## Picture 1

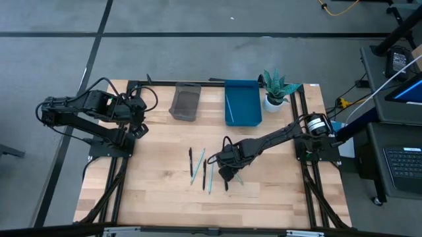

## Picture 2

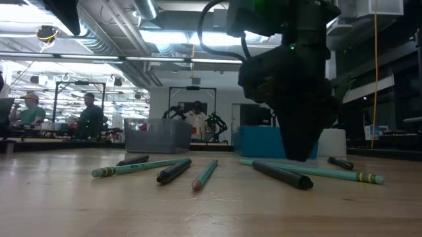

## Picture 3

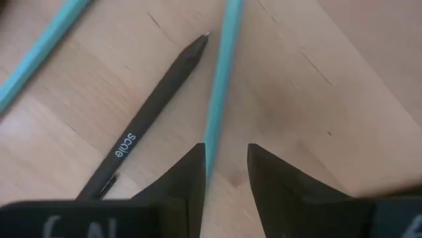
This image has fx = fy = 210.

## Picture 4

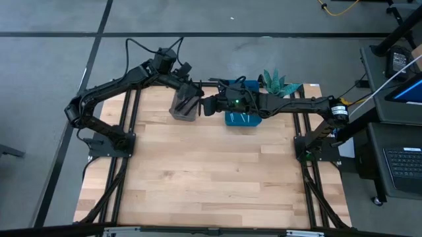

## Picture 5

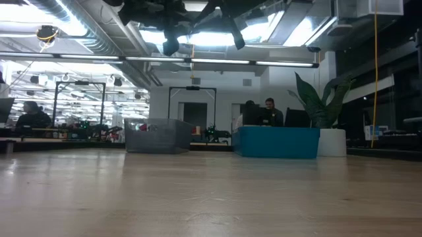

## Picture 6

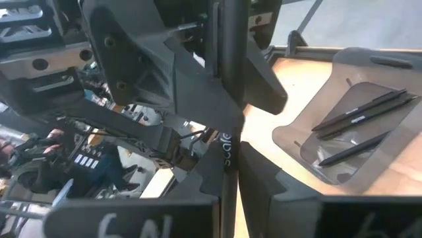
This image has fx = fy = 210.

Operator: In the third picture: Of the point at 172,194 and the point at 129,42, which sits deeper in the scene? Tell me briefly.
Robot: Looks like the point at 129,42.
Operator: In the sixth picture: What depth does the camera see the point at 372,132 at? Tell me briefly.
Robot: 332 millimeters, roughly.
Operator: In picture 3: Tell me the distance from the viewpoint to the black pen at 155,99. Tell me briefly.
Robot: Somewhere near 111 millimeters.
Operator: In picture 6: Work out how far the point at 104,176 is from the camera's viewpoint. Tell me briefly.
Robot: It's 1914 millimeters away.
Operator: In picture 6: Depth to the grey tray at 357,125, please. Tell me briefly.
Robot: Around 353 millimeters.
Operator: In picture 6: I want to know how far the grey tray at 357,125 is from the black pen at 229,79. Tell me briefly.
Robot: Best guess: 354 millimeters.
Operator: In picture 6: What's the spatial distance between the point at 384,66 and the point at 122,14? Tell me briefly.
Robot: About 384 millimeters apart.
